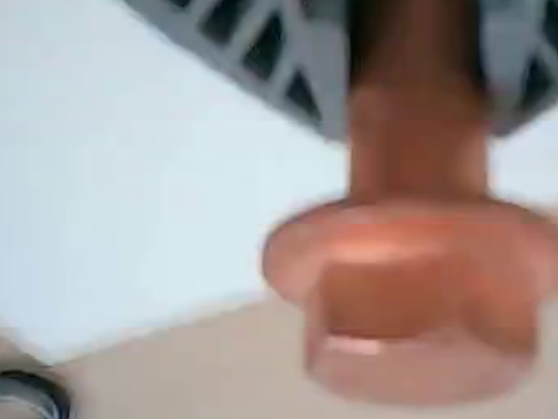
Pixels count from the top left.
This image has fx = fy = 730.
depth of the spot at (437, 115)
8.8 cm.

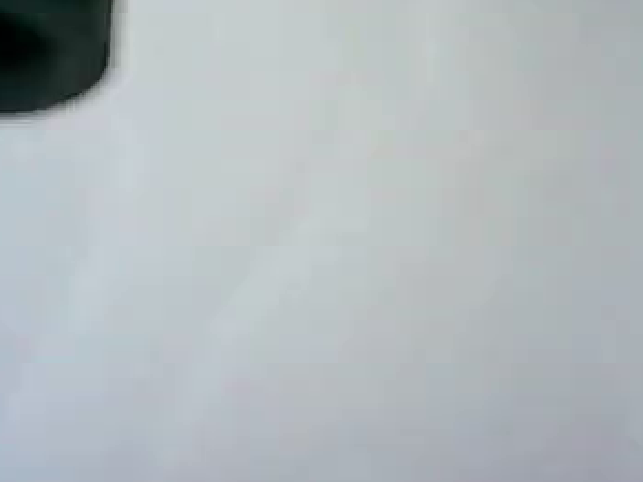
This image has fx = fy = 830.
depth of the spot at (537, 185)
23.5 cm.

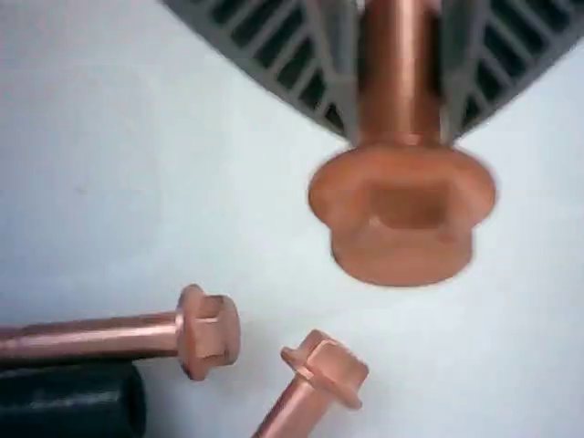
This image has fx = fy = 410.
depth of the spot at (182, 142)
20.1 cm.

